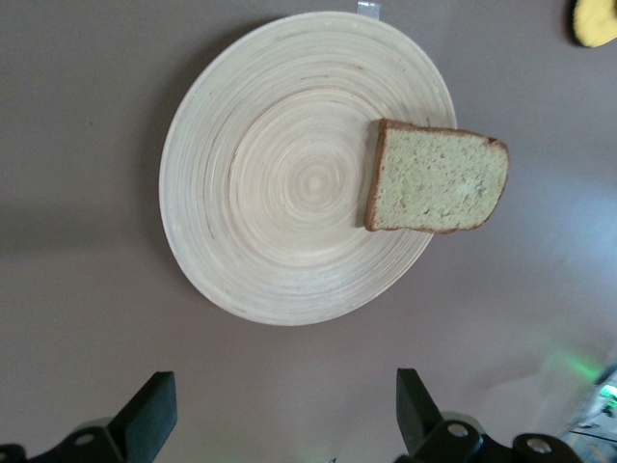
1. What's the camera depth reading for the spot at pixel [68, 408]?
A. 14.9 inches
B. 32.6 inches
A. 14.9 inches
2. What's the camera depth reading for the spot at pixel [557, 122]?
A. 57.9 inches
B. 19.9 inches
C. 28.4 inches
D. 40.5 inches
B. 19.9 inches
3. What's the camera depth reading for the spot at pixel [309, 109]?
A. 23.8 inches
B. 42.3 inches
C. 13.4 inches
C. 13.4 inches
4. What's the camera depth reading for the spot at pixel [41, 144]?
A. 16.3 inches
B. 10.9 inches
B. 10.9 inches
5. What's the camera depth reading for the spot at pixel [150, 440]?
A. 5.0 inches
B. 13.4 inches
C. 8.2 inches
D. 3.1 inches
A. 5.0 inches
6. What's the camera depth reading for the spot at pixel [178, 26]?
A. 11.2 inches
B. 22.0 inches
A. 11.2 inches
